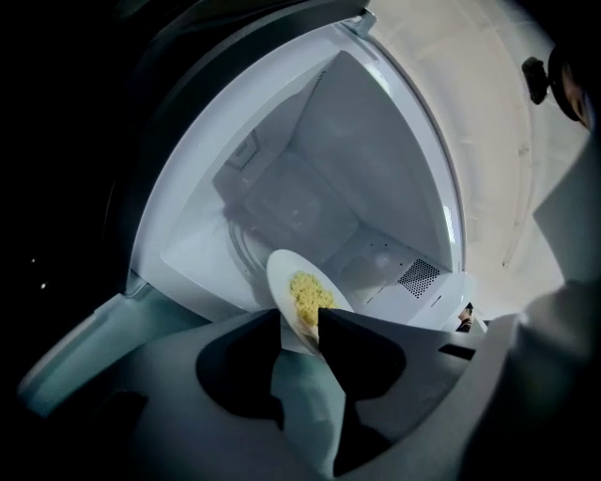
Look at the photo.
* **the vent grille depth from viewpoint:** 19 cm
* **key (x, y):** no key visible
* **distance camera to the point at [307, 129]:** 17 cm
